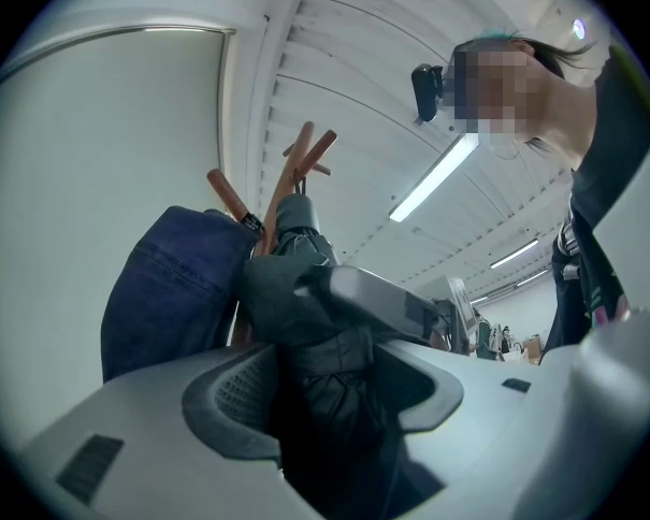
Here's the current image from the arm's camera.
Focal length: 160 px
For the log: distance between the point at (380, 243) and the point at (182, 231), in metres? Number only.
3.016
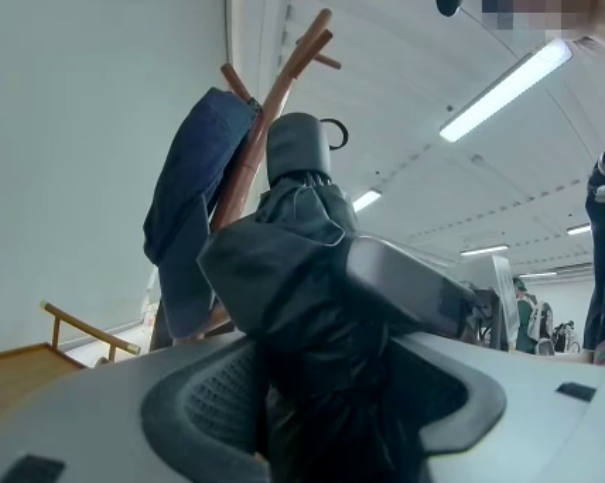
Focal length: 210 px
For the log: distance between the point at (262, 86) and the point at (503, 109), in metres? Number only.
2.325
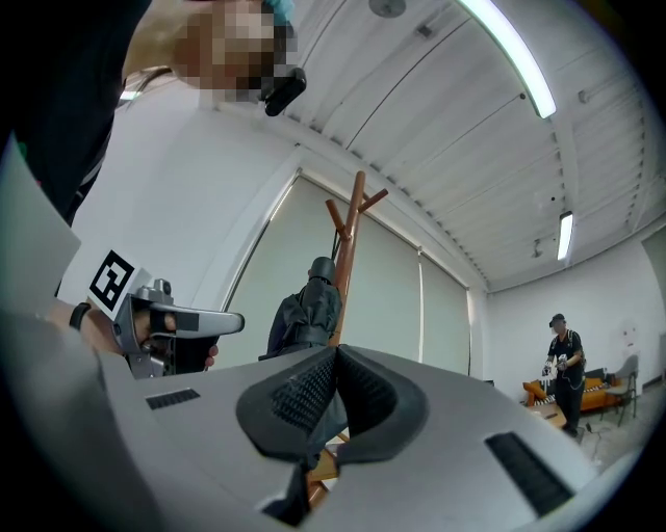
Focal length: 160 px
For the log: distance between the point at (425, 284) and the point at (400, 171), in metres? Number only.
1.425
